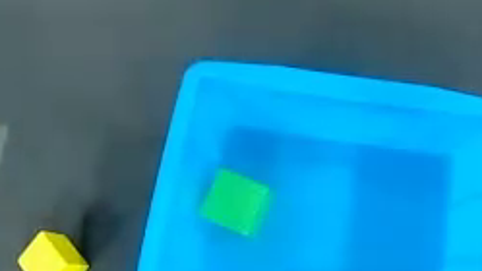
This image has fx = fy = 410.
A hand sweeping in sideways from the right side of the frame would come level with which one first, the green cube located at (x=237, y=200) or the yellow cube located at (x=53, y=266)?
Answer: the green cube
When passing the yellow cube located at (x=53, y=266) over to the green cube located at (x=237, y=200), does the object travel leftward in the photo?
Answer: no
